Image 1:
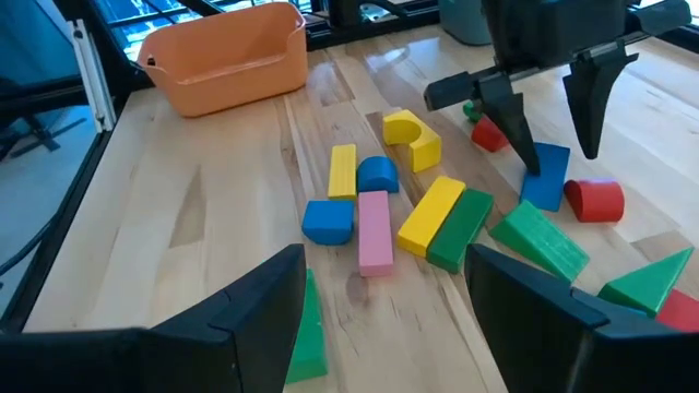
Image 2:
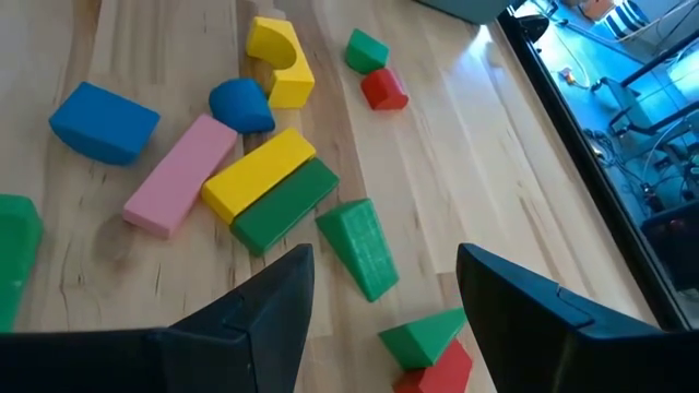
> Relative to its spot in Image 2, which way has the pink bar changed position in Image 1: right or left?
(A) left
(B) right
(B)
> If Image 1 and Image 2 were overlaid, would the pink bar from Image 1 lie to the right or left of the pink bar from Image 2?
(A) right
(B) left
(A)
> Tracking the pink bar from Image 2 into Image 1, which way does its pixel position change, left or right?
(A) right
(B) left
(A)
